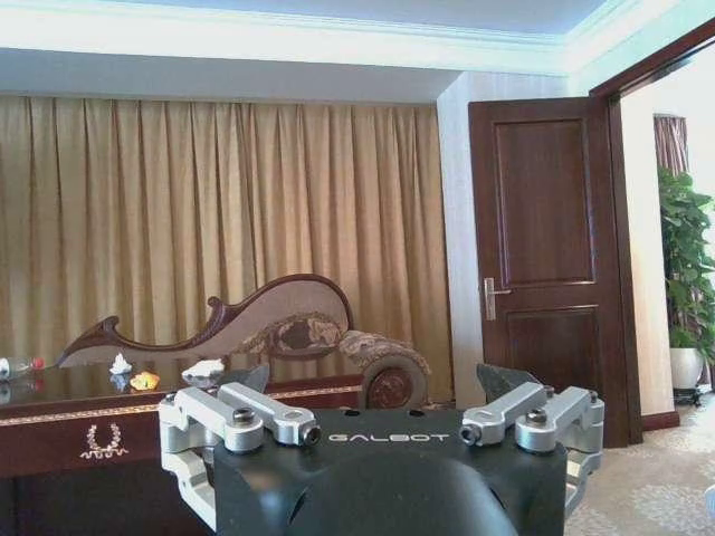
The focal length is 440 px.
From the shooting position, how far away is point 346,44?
2469 mm

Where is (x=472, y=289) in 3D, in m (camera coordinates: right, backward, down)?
(0.716, -2.628, 0.119)

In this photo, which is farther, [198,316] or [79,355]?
[198,316]

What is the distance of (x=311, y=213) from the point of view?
3246mm

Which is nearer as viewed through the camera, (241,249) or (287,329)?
(287,329)

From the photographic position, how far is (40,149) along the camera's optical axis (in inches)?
112.37

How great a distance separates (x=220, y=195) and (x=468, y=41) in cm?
190.2

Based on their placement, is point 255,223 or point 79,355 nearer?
point 79,355

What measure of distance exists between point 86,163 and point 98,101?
0.44 metres

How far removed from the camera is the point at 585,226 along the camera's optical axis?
8.149 feet

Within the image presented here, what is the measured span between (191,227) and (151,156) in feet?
1.81

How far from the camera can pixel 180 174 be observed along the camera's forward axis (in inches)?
119.58

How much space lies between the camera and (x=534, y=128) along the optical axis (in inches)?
98.23

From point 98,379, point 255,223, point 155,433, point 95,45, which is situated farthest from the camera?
point 255,223

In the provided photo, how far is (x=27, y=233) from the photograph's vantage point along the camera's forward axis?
2825 mm

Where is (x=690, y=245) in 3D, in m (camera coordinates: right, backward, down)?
(2.352, -3.013, -0.172)

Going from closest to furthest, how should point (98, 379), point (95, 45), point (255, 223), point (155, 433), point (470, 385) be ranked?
1. point (155, 433)
2. point (98, 379)
3. point (95, 45)
4. point (470, 385)
5. point (255, 223)

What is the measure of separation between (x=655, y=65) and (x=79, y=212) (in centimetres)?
348.9

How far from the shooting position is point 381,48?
251.1cm

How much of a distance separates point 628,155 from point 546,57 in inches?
31.43

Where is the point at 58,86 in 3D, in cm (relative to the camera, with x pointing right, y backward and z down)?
(-180.1, -264.8, -112.4)

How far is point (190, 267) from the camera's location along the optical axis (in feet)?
9.91

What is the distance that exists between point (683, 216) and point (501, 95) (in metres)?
1.60
